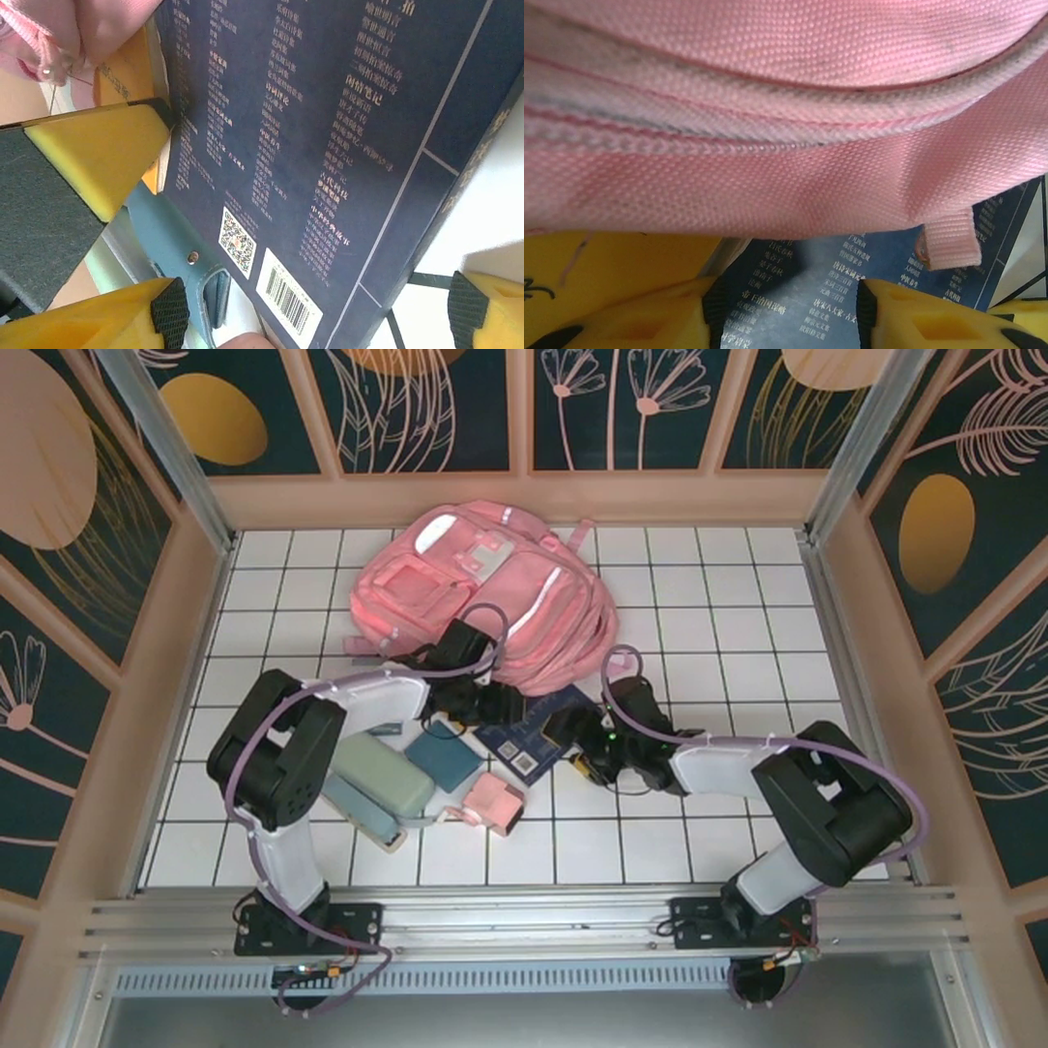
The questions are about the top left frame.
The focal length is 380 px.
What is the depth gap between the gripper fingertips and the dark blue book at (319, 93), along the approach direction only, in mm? Estimated 26 millimetres.
